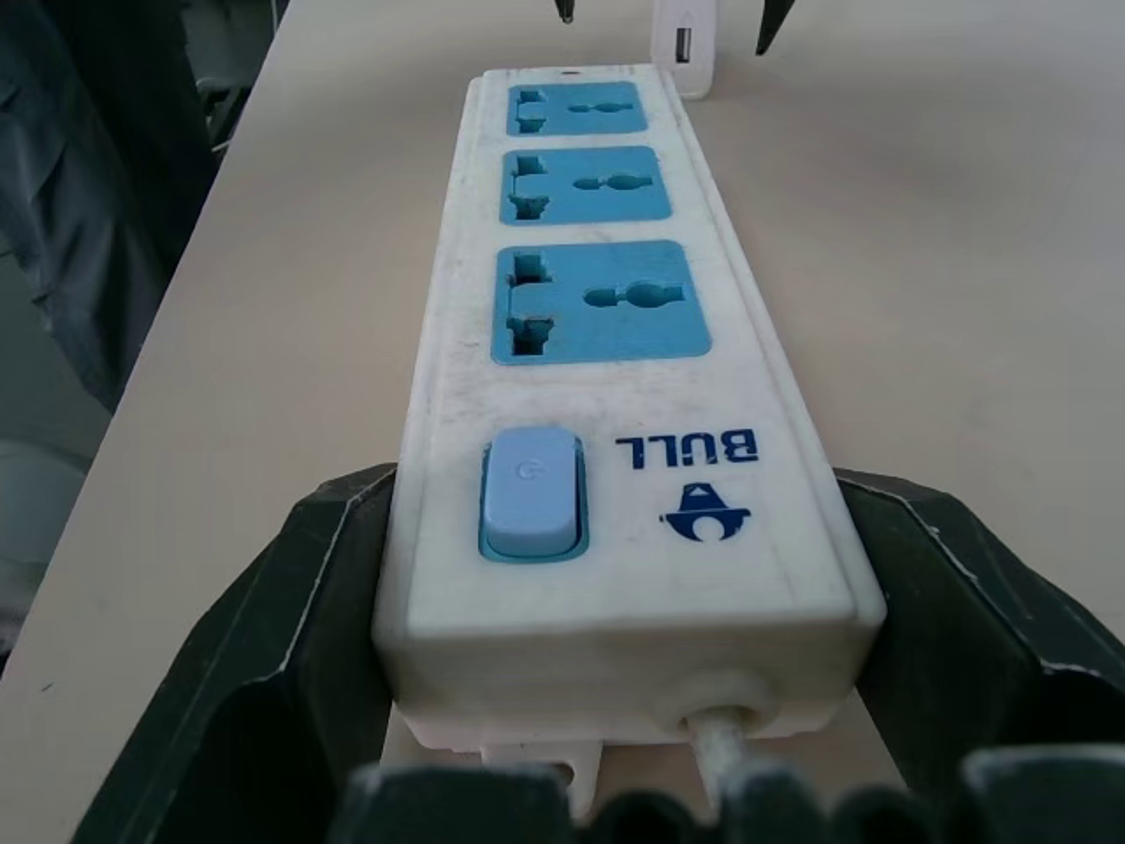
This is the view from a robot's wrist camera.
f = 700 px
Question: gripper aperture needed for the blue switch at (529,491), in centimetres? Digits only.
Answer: 1.2

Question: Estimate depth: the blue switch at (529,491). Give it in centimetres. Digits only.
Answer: 7.8

